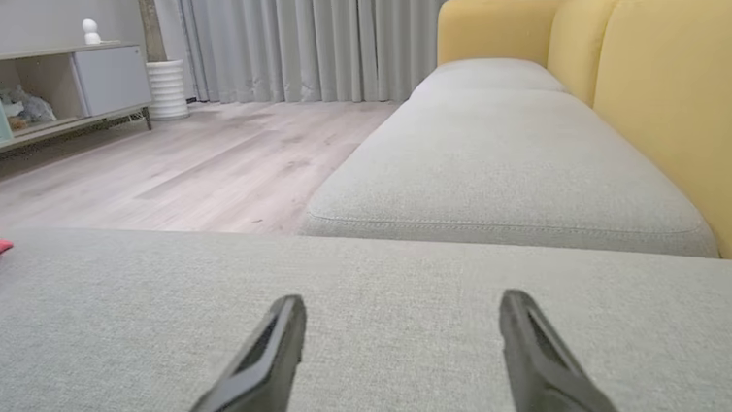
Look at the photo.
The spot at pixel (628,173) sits 717 millimeters from the camera.
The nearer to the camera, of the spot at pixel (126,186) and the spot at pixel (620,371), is the spot at pixel (620,371).
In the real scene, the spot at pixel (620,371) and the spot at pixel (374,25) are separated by 3762 millimeters, point to point.
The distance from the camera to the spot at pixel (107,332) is 326 millimeters.
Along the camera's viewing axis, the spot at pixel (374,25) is 3742 millimeters out.
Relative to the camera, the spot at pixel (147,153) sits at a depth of 2592 millimeters.
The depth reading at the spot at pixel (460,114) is 1153 millimeters.
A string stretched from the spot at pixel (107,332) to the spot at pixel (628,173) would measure 708 millimeters.
